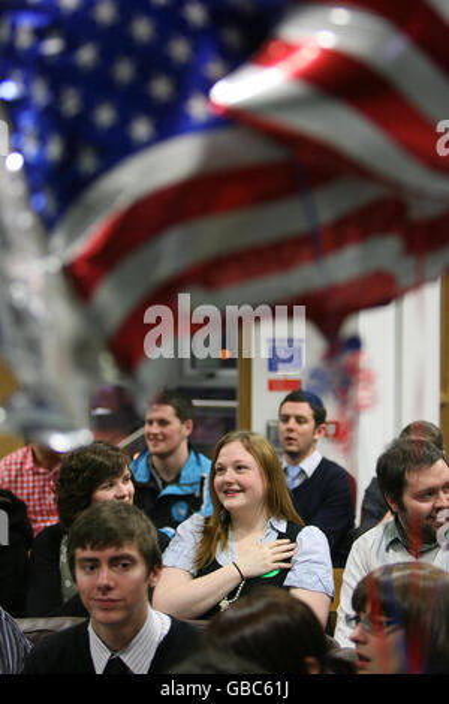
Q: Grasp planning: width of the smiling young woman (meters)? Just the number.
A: 0.47
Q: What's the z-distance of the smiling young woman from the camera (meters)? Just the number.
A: 3.64
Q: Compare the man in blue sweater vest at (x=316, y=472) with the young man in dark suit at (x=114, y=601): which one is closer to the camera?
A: young man in dark suit
